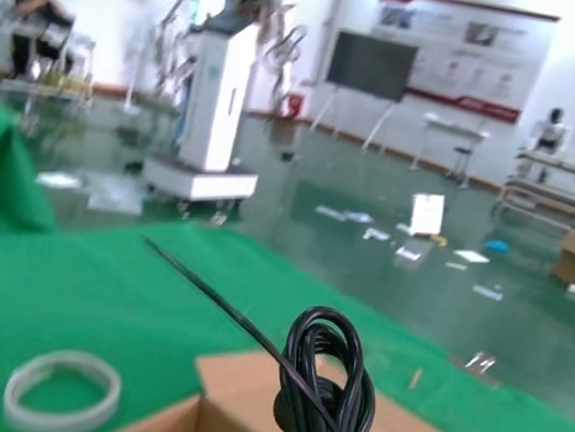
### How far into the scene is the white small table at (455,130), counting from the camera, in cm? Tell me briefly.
Approximately 593.3 centimeters.

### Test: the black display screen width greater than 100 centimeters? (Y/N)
N

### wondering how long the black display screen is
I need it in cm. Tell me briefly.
I'd put the black display screen at 99.7 centimeters.

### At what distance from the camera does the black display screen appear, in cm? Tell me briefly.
About 593.0 centimeters from the camera.

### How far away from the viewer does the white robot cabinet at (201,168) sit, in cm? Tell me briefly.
That's 308.7 centimeters.

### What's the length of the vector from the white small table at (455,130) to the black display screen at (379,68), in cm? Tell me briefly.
Somewhere around 121.0 centimeters.

